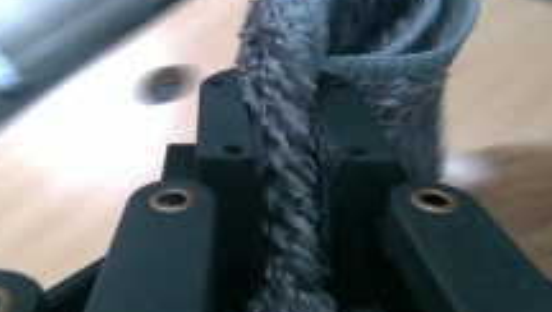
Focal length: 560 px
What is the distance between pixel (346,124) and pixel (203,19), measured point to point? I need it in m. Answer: 0.455 m
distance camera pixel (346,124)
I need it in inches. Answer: 3.7 in
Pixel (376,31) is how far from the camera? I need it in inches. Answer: 5.9 in
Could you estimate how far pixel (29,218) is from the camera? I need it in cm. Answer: 39.7 cm
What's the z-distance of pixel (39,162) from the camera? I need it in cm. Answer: 43.5 cm
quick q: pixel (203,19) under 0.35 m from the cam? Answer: no
